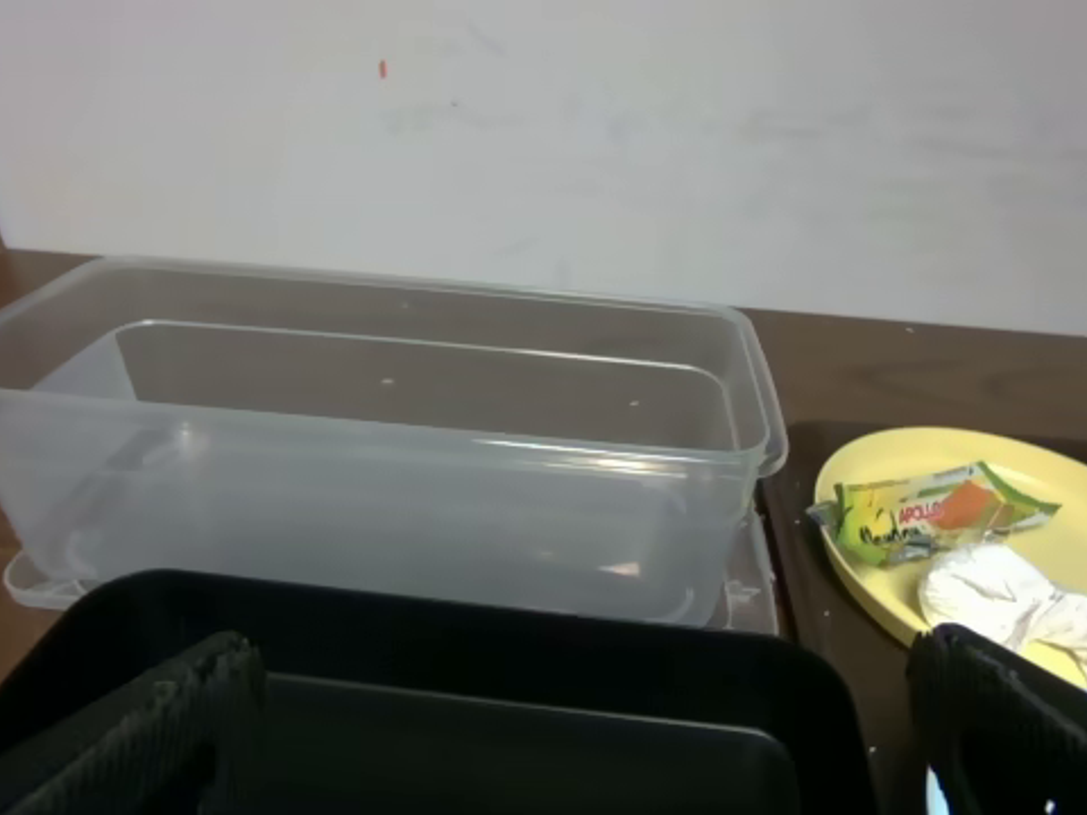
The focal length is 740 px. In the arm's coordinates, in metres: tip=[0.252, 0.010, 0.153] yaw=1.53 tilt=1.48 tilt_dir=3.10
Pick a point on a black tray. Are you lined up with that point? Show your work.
Black tray: at (465, 702)
Spot straight below the gripper: below the image
Gap right in the image: about -0.032 m
Gap up in the image: about 0.116 m
Image right, in the arm's axes = (cos(yaw), sin(yaw)) = (cos(1.53), sin(1.53)) = (0.041, 0.999)
Image up, in the arm's axes = (-sin(yaw), cos(yaw)) = (-0.999, 0.041)
Move = gap right * image right + gap up * image up = -0.032 * (0.041, 0.999) + 0.116 * (-0.999, 0.041) = (-0.117, -0.027) m
Goal = tip + move = (0.252, 0.010) + (-0.117, -0.027) = (0.135, -0.017) m
Length of the move = sqrt((-0.117)^2 + (-0.027)^2) = 0.120 m
Lined up (within 0.02 m)? 0.120 >= 0.02, so no
